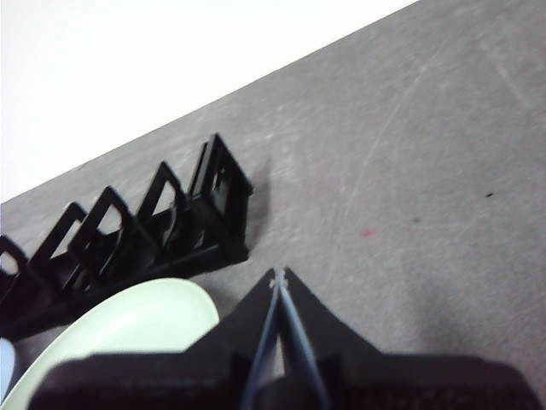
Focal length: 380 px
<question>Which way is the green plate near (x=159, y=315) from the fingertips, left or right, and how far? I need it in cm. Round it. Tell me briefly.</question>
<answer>Approximately 10 centimetres to the left.</answer>
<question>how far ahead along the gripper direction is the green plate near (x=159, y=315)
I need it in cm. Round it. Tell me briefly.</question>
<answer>16 centimetres ahead.</answer>
